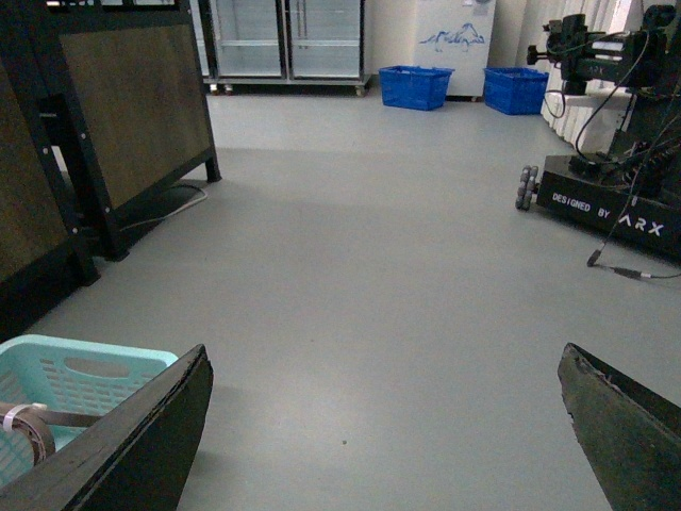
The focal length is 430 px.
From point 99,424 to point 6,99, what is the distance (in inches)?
41.65

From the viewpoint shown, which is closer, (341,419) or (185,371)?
(185,371)

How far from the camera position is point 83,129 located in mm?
1038

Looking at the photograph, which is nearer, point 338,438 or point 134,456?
point 134,456

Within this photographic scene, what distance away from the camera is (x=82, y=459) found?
0.065 m

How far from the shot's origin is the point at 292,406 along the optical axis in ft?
2.484

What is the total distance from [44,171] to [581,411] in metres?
1.109

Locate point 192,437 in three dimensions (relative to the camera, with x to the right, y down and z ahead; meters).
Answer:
(-0.031, 0.037, 0.089)

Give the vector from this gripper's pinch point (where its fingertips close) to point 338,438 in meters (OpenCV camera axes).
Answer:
(-0.012, 0.271, 0.599)

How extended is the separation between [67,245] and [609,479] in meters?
1.135

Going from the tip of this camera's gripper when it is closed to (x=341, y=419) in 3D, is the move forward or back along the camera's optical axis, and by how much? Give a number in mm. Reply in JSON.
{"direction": "forward", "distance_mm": 630}

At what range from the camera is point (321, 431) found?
71.0 centimetres

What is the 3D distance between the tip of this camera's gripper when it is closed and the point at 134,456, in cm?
5.3

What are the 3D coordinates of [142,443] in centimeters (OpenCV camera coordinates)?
(-3.4, 3.1, 7.1)

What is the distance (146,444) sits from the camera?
72 millimetres

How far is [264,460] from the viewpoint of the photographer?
26.16 inches

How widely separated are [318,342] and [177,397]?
2.736ft

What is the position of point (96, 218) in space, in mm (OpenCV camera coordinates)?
(-658, -113, 1130)

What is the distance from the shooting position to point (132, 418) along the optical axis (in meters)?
0.073

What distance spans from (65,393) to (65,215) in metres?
0.474

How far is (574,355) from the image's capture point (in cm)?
9.5

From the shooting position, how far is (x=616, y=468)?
8.1 centimetres

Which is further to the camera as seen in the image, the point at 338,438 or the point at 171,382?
the point at 338,438
